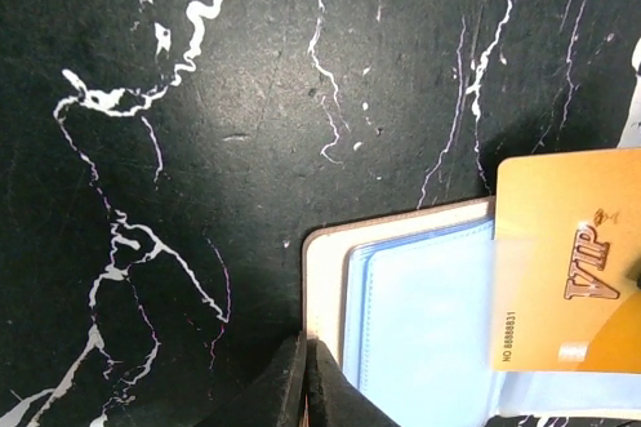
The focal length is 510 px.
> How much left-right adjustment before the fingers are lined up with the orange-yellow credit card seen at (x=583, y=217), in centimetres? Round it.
right 8 cm
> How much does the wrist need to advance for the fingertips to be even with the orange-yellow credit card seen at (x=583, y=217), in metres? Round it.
0.02 m
